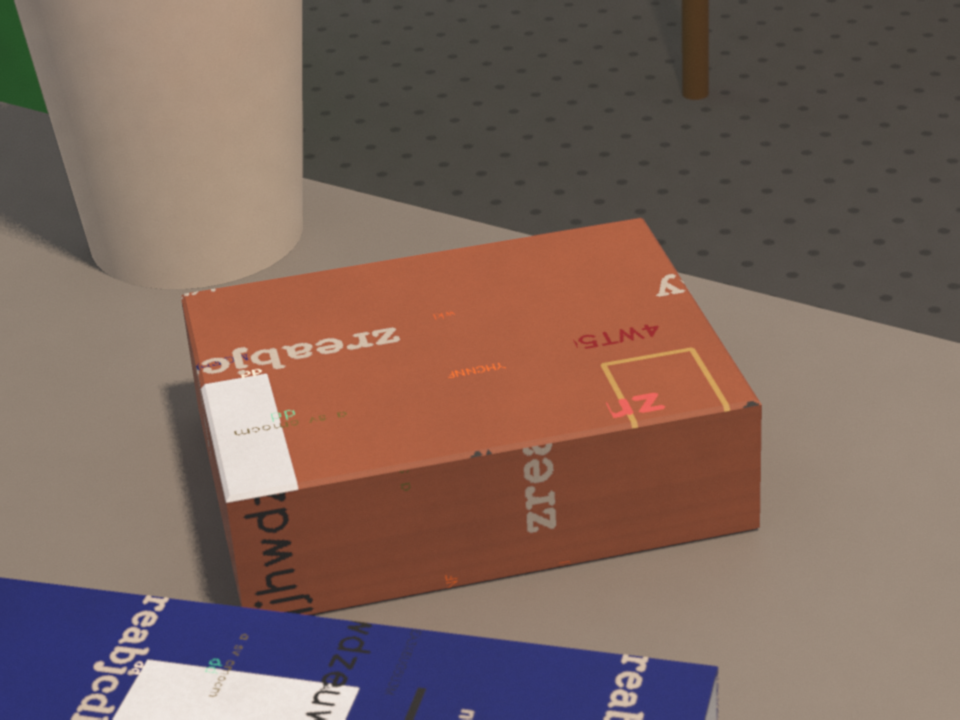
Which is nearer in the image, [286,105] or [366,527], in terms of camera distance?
[366,527]

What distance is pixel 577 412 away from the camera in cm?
36.4

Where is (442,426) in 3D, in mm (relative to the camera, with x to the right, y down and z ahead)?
(-7, 12, 363)

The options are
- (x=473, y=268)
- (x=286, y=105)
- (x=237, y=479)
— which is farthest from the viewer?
(x=286, y=105)

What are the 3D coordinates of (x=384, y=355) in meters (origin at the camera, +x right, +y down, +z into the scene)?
(-0.018, -0.001, 0.383)

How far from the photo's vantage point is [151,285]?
0.466 meters

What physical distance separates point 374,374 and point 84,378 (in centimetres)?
8.6

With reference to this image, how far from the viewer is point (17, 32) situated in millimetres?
2152

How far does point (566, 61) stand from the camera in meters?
2.288

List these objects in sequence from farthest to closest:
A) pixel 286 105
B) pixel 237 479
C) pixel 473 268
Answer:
1. pixel 286 105
2. pixel 473 268
3. pixel 237 479

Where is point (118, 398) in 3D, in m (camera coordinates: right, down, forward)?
(-0.074, 0.008, 0.429)

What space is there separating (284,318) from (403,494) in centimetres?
5.6

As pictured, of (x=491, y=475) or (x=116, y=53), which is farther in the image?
(x=116, y=53)

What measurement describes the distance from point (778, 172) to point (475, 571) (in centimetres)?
171.1

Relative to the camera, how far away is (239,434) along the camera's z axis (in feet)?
1.195

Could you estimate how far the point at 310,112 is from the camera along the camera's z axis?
221.7 centimetres

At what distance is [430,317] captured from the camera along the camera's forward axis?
39.4 centimetres

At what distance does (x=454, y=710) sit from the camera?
298 mm

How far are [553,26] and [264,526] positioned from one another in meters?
2.061

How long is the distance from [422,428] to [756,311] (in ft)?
0.354

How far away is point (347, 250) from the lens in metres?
0.476

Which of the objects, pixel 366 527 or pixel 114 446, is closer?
pixel 366 527

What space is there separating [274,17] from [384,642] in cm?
17.4
